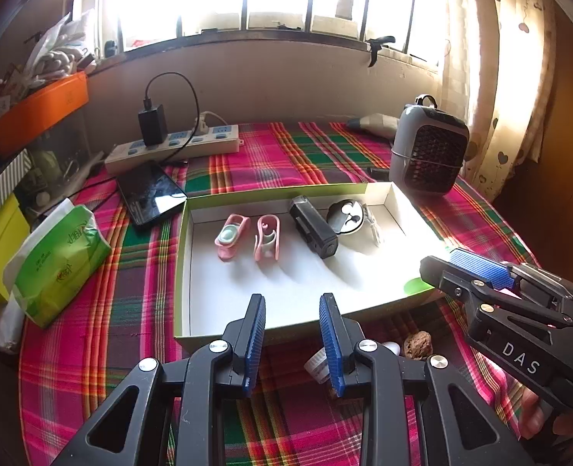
Looking at the surface at (212, 129) and the surface at (340, 371), the one further back is the surface at (212, 129).
Weighing the surface at (194, 214) against the surface at (273, 281) for camera distance, the nearer is the surface at (273, 281).
From the surface at (340, 371) to the surface at (212, 129) it is 43.2cm.
As far as I can tell, the surface at (385, 418) is 4.3cm from the camera.
